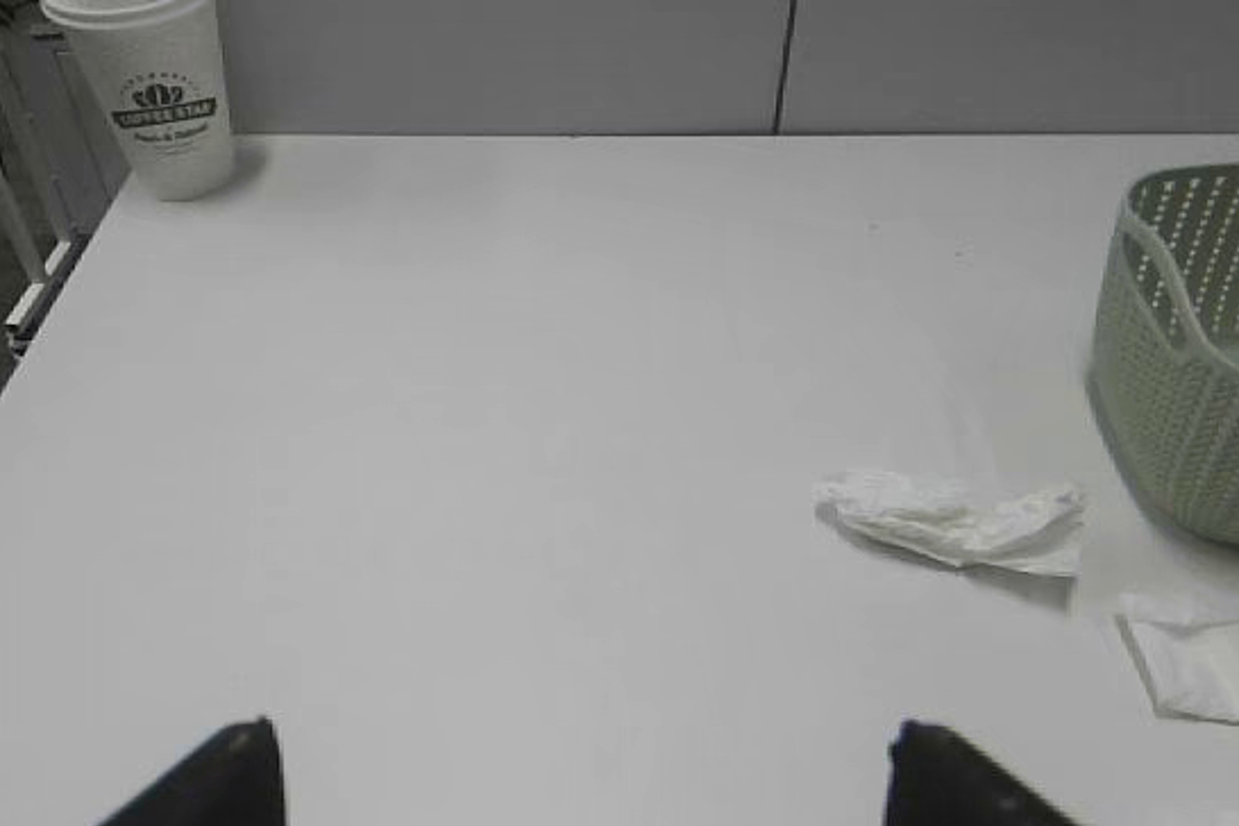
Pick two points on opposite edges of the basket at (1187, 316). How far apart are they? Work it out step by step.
True span ≈ 15.5 cm
Opposite edges: (1186, 169), (1186, 527)
Span in the image = 527 - 169 = 358 px
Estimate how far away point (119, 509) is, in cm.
47.5
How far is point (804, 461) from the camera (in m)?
0.492
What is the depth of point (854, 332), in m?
0.554
